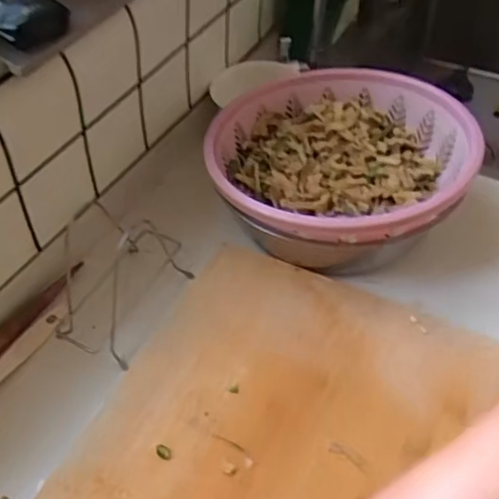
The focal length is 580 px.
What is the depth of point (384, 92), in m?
0.604
